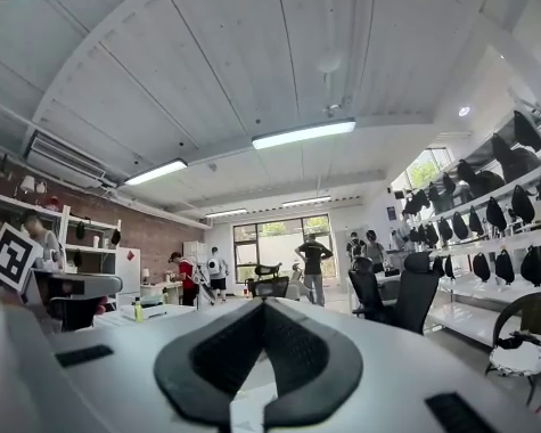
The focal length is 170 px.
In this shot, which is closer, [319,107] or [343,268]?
[319,107]

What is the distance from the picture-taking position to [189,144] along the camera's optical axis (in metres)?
2.225

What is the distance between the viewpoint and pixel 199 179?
3233 millimetres

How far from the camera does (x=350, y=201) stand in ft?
16.364

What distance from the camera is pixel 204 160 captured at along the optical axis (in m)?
2.298

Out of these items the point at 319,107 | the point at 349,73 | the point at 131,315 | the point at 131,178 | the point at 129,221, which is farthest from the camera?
the point at 129,221

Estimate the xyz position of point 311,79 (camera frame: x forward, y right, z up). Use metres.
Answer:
(1.435, 0.417, 1.379)

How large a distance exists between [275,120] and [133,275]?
11.841 ft

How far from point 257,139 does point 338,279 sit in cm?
450.5

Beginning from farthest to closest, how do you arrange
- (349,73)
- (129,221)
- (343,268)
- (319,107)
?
(343,268)
(129,221)
(319,107)
(349,73)

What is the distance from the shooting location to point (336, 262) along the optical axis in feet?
15.875

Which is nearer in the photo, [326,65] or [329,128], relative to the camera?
[326,65]

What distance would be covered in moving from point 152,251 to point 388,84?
5520mm

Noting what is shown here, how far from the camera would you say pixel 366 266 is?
149.9 centimetres

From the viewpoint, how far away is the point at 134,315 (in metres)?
0.990

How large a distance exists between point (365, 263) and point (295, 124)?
1847 millimetres

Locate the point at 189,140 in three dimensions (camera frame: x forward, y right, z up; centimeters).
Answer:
(215.2, -112.7, 106.1)

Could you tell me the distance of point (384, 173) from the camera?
3.425 metres

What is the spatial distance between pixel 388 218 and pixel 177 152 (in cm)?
570.5

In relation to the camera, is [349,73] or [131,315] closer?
[131,315]

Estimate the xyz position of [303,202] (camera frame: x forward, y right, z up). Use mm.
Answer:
(4162, 810, 350)

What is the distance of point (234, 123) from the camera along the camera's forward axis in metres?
1.976

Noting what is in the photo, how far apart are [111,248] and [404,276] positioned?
4.217 meters
